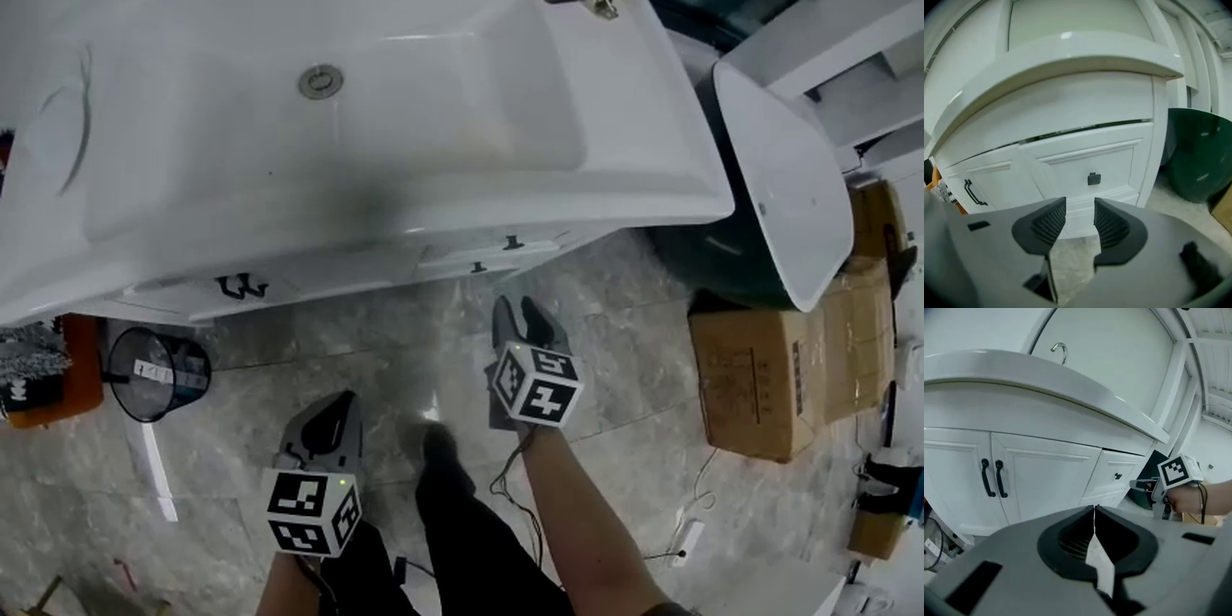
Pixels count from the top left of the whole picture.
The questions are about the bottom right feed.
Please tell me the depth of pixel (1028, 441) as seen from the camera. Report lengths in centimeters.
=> Its depth is about 21.4 centimeters.
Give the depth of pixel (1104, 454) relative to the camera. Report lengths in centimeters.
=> Depth: 31.6 centimeters.
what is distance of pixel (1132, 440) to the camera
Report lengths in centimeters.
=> Depth: 33.1 centimeters.
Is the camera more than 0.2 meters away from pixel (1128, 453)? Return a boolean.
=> True
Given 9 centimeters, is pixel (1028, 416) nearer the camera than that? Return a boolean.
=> False
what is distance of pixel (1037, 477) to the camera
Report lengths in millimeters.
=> About 278 millimeters.
